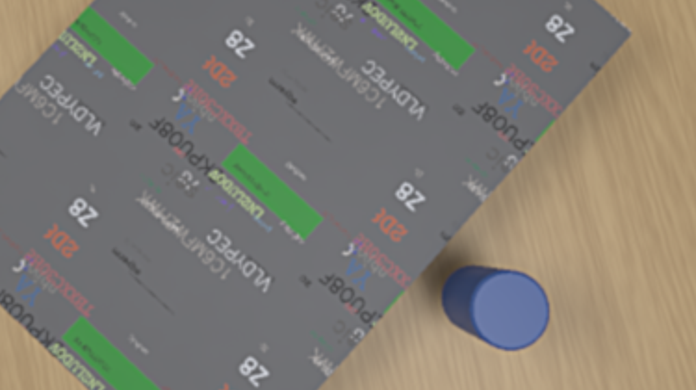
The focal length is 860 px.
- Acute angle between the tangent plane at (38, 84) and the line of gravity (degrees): 90
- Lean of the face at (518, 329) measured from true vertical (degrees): 90
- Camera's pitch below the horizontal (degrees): 85
